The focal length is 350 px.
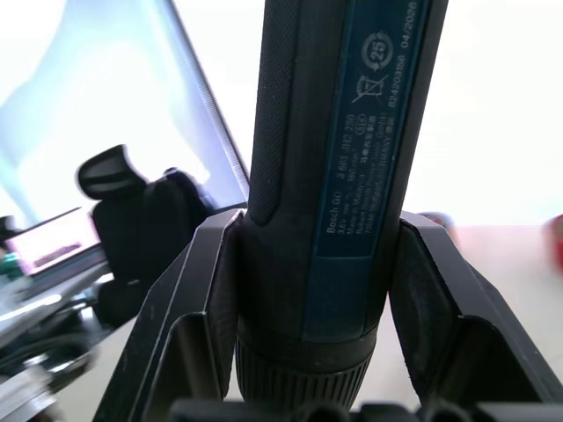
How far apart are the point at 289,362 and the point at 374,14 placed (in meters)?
0.075

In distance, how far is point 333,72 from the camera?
6.0 centimetres

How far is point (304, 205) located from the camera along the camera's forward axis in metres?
0.067

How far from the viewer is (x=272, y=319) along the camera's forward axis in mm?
79

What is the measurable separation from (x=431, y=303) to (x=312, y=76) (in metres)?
0.047

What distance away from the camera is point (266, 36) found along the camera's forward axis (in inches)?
2.53

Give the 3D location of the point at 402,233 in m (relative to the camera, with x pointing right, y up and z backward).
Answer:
(0.027, -0.006, -0.077)

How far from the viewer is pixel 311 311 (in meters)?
0.076

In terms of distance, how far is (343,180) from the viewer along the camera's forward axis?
0.215 feet

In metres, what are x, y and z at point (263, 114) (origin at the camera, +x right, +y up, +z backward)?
(-0.004, 0.018, -0.067)

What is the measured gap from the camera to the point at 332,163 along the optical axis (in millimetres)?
64

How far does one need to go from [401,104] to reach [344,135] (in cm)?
1.2

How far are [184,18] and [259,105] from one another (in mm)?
1168

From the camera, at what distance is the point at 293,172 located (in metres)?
0.066

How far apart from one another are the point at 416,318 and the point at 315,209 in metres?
0.030

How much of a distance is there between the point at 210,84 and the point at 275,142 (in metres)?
1.124

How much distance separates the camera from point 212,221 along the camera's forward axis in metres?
0.085

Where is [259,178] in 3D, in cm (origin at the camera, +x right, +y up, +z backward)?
(-0.5, 0.6, -7.2)
